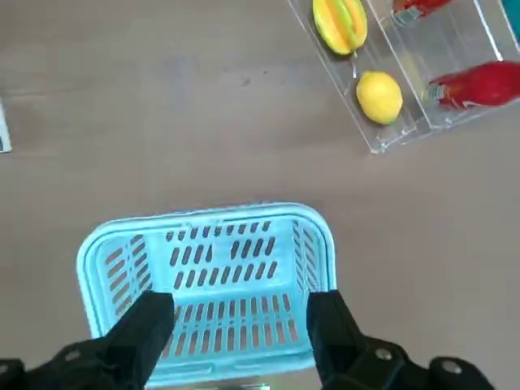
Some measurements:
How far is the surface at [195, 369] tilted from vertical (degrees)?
~19°.
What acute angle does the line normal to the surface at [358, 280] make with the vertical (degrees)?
~0°.
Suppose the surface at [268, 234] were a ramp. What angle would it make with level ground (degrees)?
~1°.
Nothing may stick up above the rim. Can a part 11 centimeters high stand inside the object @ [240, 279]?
Yep.
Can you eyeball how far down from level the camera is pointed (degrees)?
~79°.
